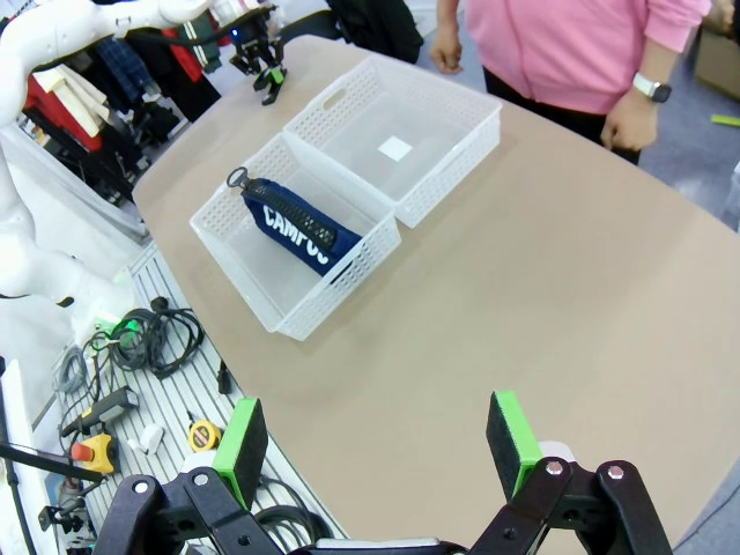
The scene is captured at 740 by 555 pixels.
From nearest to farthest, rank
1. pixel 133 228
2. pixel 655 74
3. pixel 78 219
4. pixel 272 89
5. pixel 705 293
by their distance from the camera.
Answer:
pixel 705 293
pixel 655 74
pixel 272 89
pixel 78 219
pixel 133 228

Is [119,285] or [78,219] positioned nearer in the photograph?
[119,285]

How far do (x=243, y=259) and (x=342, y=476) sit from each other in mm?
372

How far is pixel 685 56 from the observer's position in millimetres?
1562

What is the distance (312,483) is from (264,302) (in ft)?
0.82

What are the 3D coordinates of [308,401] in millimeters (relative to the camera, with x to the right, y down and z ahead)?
(-78, 146, 512)

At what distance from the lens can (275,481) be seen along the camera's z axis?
0.62 meters

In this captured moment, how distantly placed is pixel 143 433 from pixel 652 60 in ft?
3.55

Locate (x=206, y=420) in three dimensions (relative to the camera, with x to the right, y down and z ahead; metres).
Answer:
(-0.305, 0.250, 0.716)

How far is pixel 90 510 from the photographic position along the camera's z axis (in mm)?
696

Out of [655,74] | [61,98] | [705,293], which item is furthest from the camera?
[61,98]

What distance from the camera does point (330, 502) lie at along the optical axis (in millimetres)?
445

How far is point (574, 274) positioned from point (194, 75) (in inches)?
71.37

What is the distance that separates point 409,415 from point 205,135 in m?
0.78

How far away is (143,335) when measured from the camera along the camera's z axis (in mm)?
831

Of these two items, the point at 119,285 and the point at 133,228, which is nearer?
the point at 119,285

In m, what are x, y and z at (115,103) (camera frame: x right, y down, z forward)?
(-1.182, -0.844, 1.572)

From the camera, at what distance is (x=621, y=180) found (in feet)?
1.59

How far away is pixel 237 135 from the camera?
82.9cm

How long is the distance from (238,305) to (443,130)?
16.49 inches

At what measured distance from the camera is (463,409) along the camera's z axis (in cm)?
44.2

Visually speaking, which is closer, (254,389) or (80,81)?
(254,389)

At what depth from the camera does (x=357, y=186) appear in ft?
1.80
